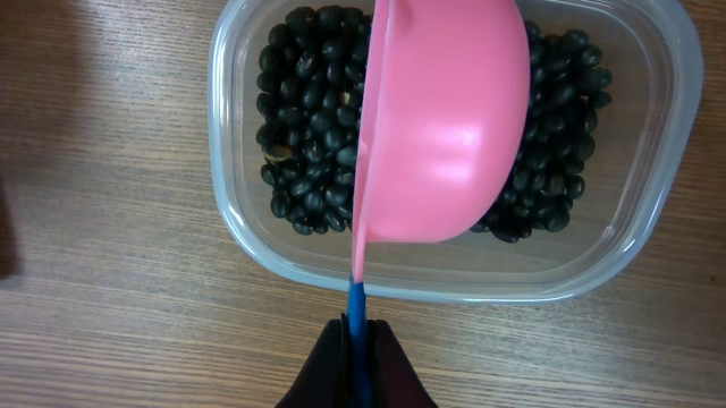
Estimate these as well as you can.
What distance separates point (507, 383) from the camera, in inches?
10 in

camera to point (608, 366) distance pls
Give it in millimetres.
238 mm

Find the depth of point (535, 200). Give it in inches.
6 in

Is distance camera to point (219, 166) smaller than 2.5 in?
No

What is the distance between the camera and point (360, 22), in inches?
5 in

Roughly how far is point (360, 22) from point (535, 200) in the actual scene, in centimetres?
11 cm

